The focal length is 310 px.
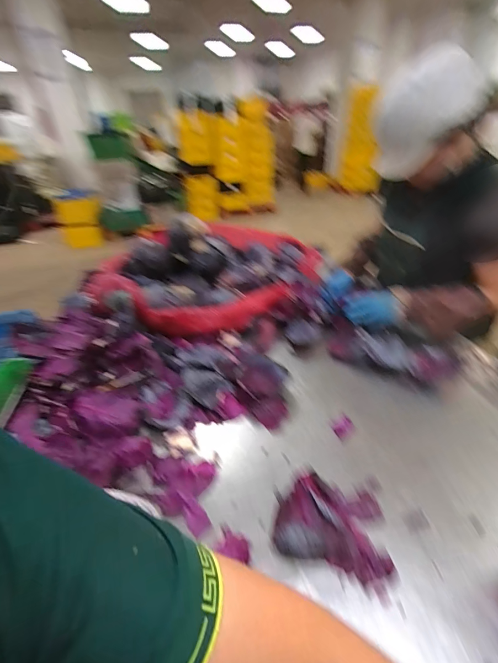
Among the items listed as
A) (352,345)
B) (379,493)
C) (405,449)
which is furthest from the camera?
(352,345)

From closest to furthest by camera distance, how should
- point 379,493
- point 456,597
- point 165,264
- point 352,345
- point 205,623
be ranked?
point 205,623 < point 456,597 < point 379,493 < point 352,345 < point 165,264

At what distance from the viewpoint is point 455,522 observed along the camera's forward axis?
0.49 metres

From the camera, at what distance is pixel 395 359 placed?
2.633ft

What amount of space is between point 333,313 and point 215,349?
0.38m

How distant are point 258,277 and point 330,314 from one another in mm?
282

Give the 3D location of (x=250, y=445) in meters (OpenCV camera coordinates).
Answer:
(0.004, 0.231, 0.627)

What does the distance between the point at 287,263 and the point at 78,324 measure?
2.435 feet

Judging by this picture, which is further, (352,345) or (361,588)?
(352,345)

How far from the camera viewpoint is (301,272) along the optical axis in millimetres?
1169

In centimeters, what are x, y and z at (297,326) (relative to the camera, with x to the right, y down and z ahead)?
(14.0, -1.5, 89.6)

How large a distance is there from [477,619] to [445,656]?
0.06 m

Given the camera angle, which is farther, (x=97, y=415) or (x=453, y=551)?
(x=97, y=415)

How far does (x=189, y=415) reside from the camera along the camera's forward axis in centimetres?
67.6

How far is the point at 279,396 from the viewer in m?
0.69

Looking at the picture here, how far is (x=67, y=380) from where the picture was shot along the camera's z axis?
67.6 centimetres

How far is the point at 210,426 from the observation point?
65.3cm

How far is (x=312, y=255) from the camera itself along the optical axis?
117.4 centimetres

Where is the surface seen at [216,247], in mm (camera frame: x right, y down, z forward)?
(-106, -271, 999)

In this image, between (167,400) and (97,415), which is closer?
(97,415)

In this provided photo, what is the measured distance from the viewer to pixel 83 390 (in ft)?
2.16

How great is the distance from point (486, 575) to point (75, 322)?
3.425ft

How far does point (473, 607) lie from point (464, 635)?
0.04 meters
